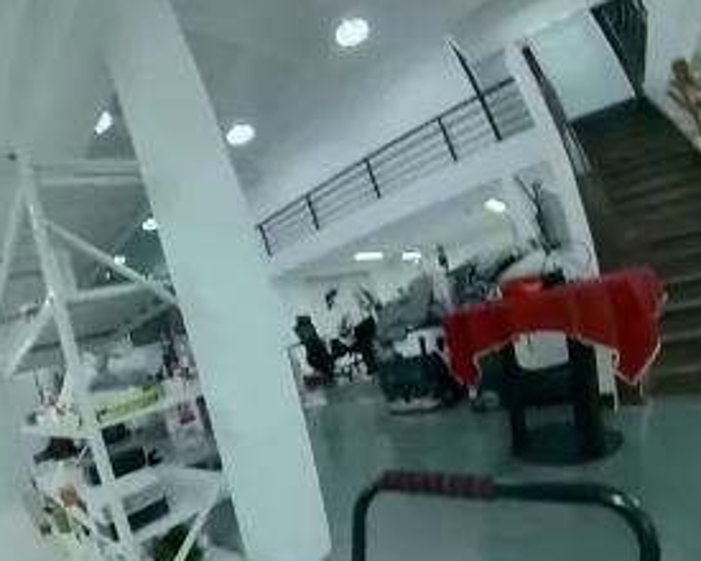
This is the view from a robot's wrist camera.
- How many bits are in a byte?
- Eight bits
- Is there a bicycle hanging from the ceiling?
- No
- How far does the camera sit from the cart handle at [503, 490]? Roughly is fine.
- approx. 0.5 m
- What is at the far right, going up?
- It is a dark staircase.
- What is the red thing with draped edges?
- A red cloth
